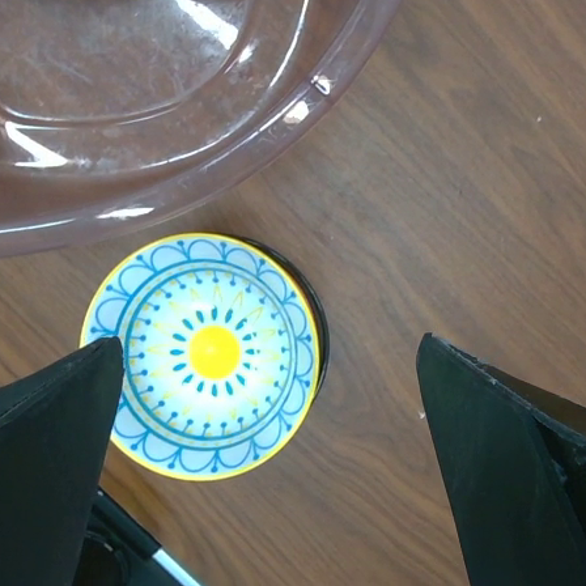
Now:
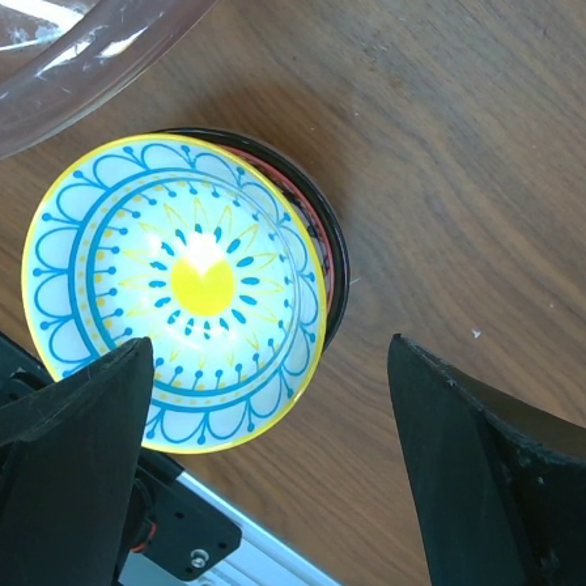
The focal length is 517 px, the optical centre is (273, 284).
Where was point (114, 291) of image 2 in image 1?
[142, 355]
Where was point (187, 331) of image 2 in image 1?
[198, 391]
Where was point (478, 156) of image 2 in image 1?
[418, 273]
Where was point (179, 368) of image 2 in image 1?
[190, 420]
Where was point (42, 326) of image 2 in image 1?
hidden
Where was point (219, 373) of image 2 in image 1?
[223, 424]
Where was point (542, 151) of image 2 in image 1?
[463, 272]
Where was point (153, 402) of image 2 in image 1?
[172, 442]
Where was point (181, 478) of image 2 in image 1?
[157, 555]
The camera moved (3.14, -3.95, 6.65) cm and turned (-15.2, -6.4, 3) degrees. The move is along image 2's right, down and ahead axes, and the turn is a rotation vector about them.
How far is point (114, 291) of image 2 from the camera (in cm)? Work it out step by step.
Match in image 1: (142, 355)
Lens distortion: small
Without the rotation = (142, 355) rotated by (15.2, 6.4, -3) degrees = (203, 222)
Shift in x = 203 - 114 = 89 px
Pixels from centre = 203 - 273 = -70 px
Depth = (focal length * move right - pixels from centre * move ahead) / shift = (517 * 3.14 - (-70) * 6.65) / 89 = (1623.38 - (-465.5)) / 89 = 2088.88 / 89 = 23.5 cm
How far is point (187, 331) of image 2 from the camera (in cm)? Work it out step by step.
Match in image 1: (198, 391)
Lens distortion: small
Without the rotation = (198, 391) rotated by (15.2, 6.4, -3) degrees = (259, 254)
Shift in y = 254 - 331 = -77 px
Pixels from centre = 254 - 284 = -30 px
Depth = (focal length * move down - pixels from centre * move ahead) / shift = (517 * (-3.95) - (-30) * 6.65) / (-77) = (-2042.15 - (-199.5)) / (-77) = -1842.65 / (-77) = 23.9 cm
